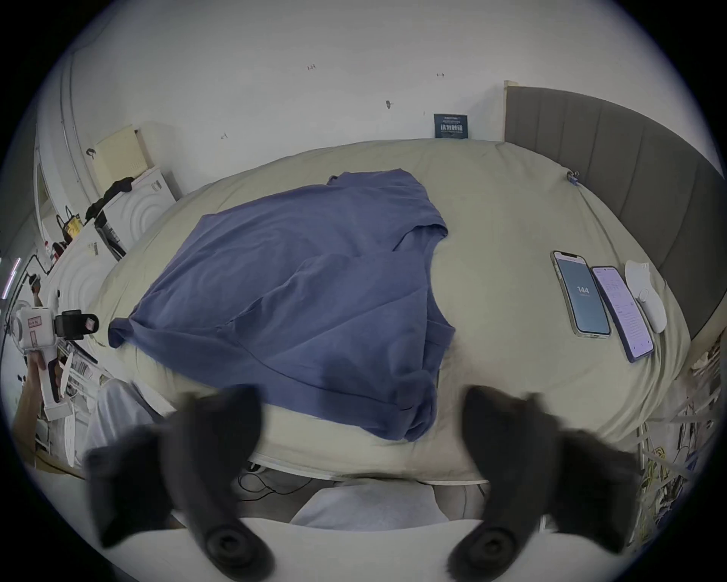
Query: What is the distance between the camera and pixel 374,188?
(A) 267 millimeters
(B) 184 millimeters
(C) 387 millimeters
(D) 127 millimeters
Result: C
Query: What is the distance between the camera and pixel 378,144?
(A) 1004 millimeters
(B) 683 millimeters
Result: B
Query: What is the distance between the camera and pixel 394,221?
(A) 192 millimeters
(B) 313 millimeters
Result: B
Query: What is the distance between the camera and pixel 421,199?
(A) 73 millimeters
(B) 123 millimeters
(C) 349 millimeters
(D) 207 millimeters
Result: C
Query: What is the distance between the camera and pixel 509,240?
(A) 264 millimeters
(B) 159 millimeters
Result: A
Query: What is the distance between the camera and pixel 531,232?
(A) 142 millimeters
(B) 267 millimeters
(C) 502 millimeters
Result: B
